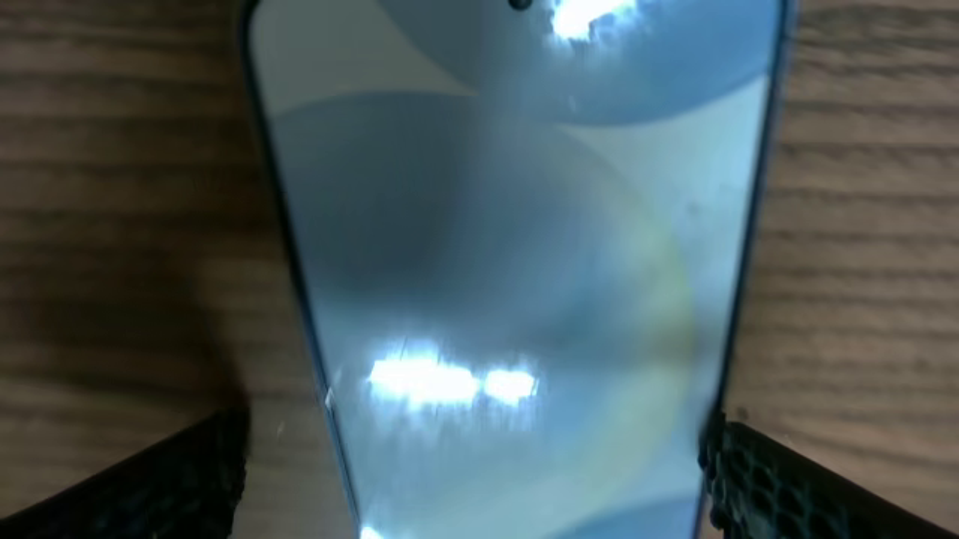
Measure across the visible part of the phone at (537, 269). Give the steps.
Physical size: about 8.2 cm
Edges: (292, 269), (743, 269)
Size in pixels = 743 - 292 = 451 px
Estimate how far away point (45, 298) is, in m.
0.08
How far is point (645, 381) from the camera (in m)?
0.10
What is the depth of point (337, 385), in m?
0.09
